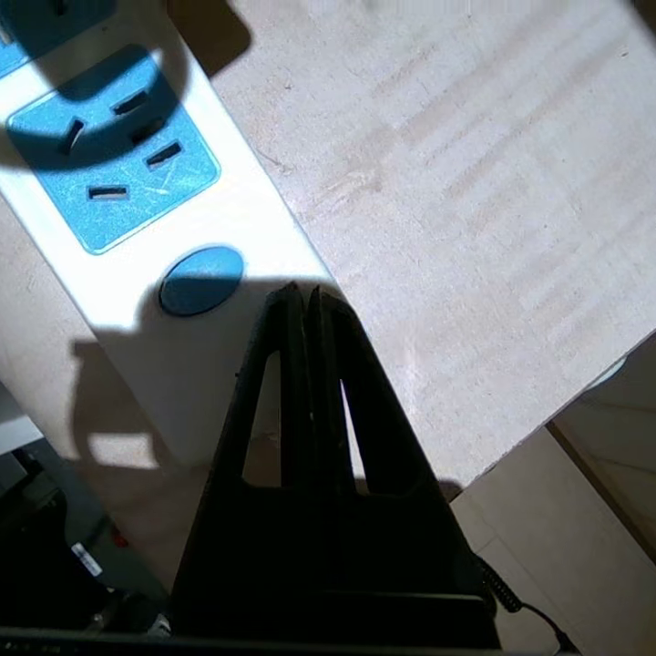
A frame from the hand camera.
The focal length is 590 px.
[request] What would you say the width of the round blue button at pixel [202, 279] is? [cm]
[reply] ~1.3cm
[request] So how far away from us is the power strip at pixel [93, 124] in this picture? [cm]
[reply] ~13.0cm
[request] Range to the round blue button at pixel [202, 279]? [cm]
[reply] ~13.2cm
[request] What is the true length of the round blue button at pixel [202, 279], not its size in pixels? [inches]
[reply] ~0.8in
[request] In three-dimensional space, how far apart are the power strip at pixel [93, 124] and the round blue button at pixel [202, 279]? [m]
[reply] ~0.042m
